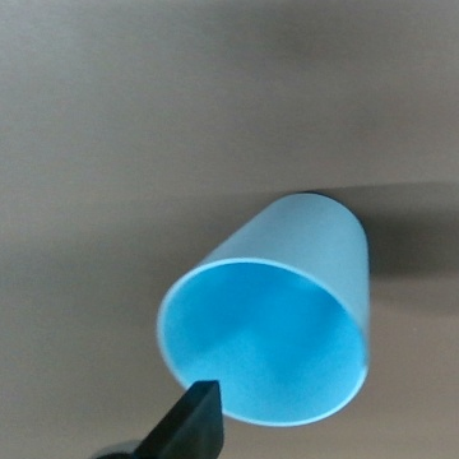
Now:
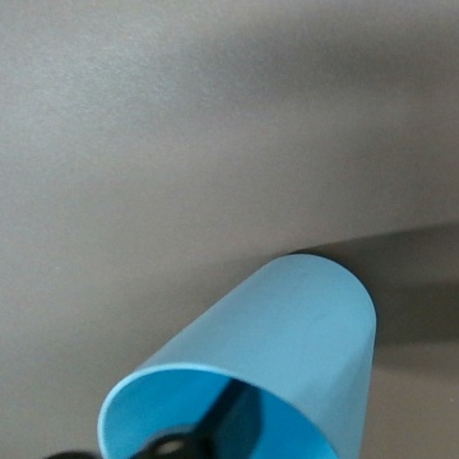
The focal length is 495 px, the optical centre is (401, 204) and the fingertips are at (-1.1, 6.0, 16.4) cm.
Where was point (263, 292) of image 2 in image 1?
[289, 218]
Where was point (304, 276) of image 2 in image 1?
[321, 209]
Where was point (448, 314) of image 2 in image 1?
[424, 256]
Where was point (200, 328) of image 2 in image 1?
[249, 236]
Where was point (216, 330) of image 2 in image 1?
[265, 239]
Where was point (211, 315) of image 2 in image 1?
[251, 230]
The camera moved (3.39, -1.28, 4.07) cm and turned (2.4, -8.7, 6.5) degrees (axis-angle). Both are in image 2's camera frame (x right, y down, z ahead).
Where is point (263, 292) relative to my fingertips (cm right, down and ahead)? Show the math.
Same point in image 1: (289, 218)
Lens distortion: small
Without the rotation = (289, 218) rotated by (-2.4, 8.7, -6.5) degrees = (369, 246)
Disparity in x = 369 - 263 = 106 px
Pixels from centre = 369 - 401 = -32 px
Depth = (focal length × move right - pixels from centre × move ahead) / disparity = (495 × 3.39 - (-32) × 4.07) / 106 = (1678.05 - (-130.24)) / 106 = 1808.29 / 106 = 17.1 cm
Right of the camera = (x - centre x) × depth / focal length = (263 - 401) × 17.1 / 495 = -4.8 cm
Down from the camera = (y - centre y) × depth / focal length = (292 - 204) × 17.1 / 495 = 3.0 cm
From the fingertips = (right, down, depth) - fingertips = (-4.8, 3.0, 17.1) - (-1.1, 6.0, 16.4) = (-3.7, -3.0, 0.7) cm
If I closed now, would that point be between the fingertips? no
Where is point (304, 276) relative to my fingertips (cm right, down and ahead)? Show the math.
Same point in image 1: (321, 209)
Lens distortion: small
Without the rotation = (321, 209) rotated by (-2.4, 8.7, -6.5) degrees = (399, 234)
Disparity in x = 399 - 304 = 95 px
Pixels from centre = 399 - 401 = -2 px
Depth = (focal length × move right - pixels from centre × move ahead) / disparity = (495 × 3.39 - (-2) × 4.07) / 95 = (1678.05 - (-8.14)) / 95 = 1686.19 / 95 = 17.7 cm
Right of the camera = (x - centre x) × depth / focal length = (304 - 401) × 17.7 / 495 = -3.5 cm
Down from the camera = (y - centre y) × depth / focal length = (276 - 204) × 17.7 / 495 = 2.6 cm
From the fingertips = (right, down, depth) - fingertips = (-3.5, 2.6, 17.7) - (-1.1, 6.0, 16.4) = (-2.4, -3.4, 1.3) cm
If I closed now, would that point be between the fingertips? no
